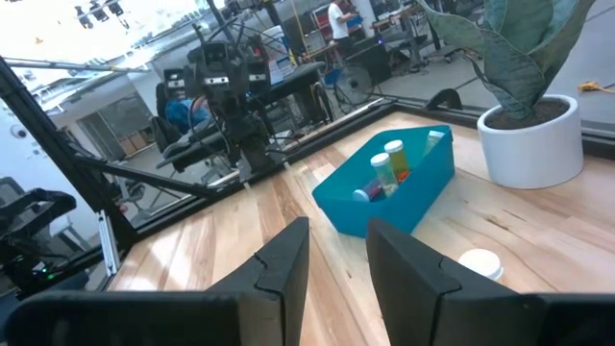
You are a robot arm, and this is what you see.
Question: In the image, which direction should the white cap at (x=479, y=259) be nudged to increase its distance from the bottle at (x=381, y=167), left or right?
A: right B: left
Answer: A

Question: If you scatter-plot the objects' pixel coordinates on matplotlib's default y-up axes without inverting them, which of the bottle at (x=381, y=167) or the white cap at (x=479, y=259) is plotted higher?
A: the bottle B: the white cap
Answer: B

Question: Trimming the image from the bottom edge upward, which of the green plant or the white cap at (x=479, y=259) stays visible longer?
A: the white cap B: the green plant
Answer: B

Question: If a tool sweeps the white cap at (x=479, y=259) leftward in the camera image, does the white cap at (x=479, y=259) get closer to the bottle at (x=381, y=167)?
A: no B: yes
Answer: B

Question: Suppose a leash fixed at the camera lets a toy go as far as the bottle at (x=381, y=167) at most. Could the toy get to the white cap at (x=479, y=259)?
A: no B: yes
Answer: B

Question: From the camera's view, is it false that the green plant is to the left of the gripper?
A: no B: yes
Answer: B

